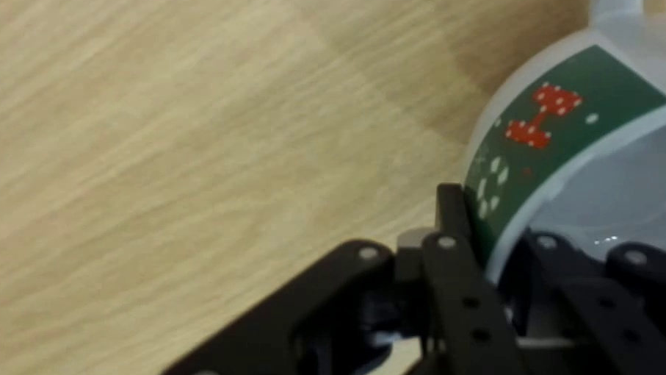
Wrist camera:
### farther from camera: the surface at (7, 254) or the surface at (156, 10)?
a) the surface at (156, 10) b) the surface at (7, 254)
b

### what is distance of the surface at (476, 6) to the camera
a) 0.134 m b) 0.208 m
b

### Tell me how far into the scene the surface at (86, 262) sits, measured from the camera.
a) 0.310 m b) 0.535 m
a

